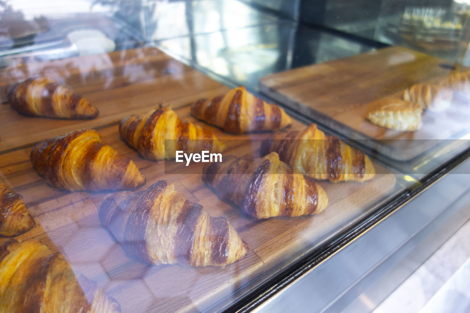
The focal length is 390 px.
From this vantage point, how far off is the croissant @ (170, 228) in mm? Answer in a sentence.
The range from the camera to the croissant @ (170, 228) is 358 millimeters.
Figure out the depth difference between the surface at (11, 2) and the closer surface at (165, 255)
Measure in mm. Answer in a sentence.
The depth offset of the surface at (11, 2) relative to the surface at (165, 255) is 66 millimeters.
Tell me the distance from the viewpoint to the surface at (304, 193). Measure in mm. Answer in a sentence.
The estimated depth of the surface at (304, 193) from the camera is 419 millimeters.
What distance is the surface at (73, 200) from the camera at in mm? Answer in a sentence.
Measured from the camera, the surface at (73, 200) is 409 millimeters away.
Find the real distance, not the image one, between the surface at (73, 200) and the croissant @ (170, 228). Measure in mm. Answer in a sentence.
As the crow flies, the surface at (73, 200) to the croissant @ (170, 228) is 122 millimeters.
What's the distance between the surface at (304, 193) and the surface at (11, 2) in mm? Answer in a sentence.
The vector from the surface at (304, 193) to the surface at (11, 2) has a length of 376 millimeters.
